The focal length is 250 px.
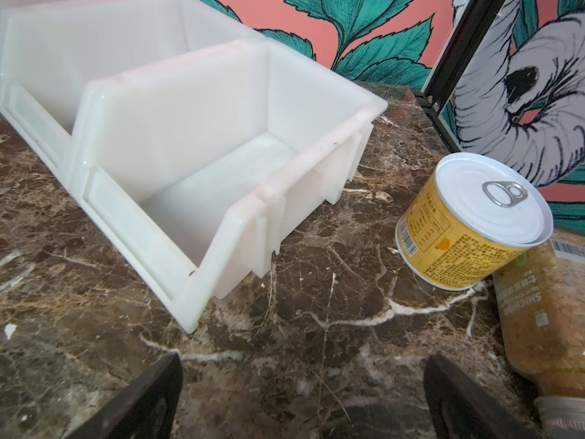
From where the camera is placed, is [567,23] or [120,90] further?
[567,23]

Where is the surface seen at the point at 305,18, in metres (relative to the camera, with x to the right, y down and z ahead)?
(0.018, -0.249, 0.332)

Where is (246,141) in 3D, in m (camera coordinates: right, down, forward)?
(-0.046, -0.072, 0.249)

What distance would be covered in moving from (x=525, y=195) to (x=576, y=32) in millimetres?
230

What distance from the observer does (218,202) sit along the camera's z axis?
0.673 feet

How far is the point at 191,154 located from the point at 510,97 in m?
0.388

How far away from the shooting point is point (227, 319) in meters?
0.156

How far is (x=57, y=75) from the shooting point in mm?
222

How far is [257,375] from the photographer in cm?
14.0

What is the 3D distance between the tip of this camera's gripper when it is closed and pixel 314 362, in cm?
6.1

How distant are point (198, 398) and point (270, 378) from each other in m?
0.039

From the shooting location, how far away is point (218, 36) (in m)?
0.241

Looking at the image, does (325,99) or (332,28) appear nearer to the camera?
(325,99)

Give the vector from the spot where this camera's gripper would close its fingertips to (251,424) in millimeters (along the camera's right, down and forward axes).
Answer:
(-25, 47, 33)

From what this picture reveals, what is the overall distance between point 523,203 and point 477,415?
0.497 ft

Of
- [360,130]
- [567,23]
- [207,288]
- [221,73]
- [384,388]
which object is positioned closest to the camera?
[207,288]

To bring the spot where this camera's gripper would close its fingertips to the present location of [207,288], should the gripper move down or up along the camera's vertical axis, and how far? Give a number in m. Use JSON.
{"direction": "up", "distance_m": 0.021}

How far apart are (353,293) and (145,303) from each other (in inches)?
5.41

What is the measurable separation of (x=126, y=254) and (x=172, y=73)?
4.56 inches

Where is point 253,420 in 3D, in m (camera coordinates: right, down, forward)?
(-0.020, 0.099, 0.128)

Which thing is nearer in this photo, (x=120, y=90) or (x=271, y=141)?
(x=120, y=90)

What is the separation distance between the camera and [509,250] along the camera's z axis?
14.1 centimetres

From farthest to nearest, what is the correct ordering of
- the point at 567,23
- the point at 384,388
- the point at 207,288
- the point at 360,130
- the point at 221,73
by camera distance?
the point at 567,23, the point at 221,73, the point at 360,130, the point at 384,388, the point at 207,288

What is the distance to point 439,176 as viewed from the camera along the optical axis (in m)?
0.165

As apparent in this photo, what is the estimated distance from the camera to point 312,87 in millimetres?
207

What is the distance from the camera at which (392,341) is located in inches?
6.22

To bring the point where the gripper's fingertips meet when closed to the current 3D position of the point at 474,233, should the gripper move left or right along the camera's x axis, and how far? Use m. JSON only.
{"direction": "right", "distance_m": 0.105}
